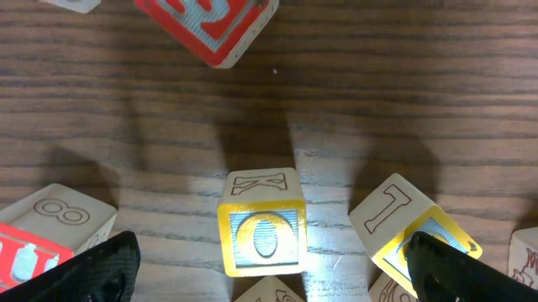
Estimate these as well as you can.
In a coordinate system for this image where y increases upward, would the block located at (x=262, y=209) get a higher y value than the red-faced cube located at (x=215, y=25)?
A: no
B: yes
A
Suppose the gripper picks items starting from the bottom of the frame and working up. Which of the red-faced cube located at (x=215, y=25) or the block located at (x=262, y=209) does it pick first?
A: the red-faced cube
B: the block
B
